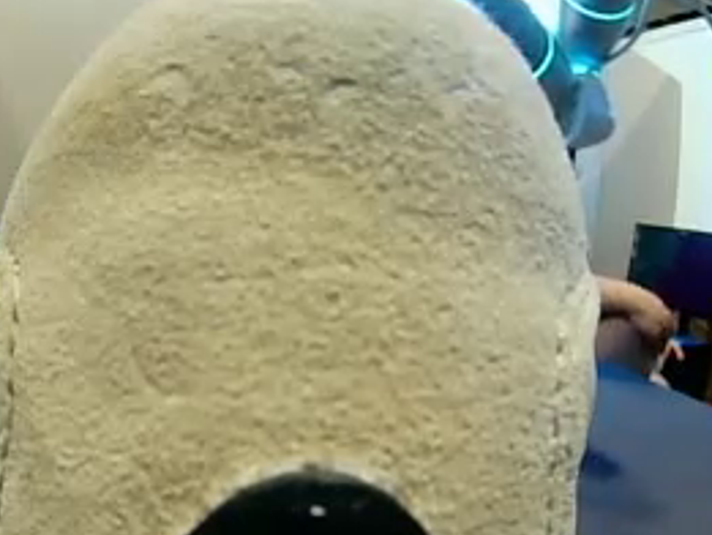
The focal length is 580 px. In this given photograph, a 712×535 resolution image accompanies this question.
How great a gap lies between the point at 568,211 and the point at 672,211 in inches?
123.64

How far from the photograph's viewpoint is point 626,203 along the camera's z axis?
2.596m

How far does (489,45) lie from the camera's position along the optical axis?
2.37 inches

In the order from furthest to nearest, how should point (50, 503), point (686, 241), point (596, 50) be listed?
point (686, 241) → point (596, 50) → point (50, 503)

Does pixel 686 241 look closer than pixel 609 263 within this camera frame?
Yes

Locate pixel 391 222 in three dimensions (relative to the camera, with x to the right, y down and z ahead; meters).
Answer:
(0.003, -0.004, 0.053)

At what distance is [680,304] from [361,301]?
2.652 m

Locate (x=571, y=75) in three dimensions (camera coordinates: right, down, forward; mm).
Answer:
(283, -248, 681)

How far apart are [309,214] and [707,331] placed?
270.5cm

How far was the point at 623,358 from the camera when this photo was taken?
3.691 feet

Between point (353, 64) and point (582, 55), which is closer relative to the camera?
point (353, 64)

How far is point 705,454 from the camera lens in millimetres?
280

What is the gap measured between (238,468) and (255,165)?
1.06 inches

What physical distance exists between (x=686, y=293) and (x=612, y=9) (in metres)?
2.072

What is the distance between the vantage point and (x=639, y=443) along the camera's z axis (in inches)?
11.47

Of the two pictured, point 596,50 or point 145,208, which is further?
point 596,50

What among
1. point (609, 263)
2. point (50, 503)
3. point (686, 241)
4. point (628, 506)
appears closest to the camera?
point (50, 503)

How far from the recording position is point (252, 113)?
0.171 ft

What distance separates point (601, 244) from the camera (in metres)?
2.567

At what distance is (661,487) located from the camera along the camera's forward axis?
233 millimetres

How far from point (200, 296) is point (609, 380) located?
1.498 feet

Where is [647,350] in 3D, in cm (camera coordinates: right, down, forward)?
(61.6, 15.9, 109.0)

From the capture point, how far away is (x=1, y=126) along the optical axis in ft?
6.966
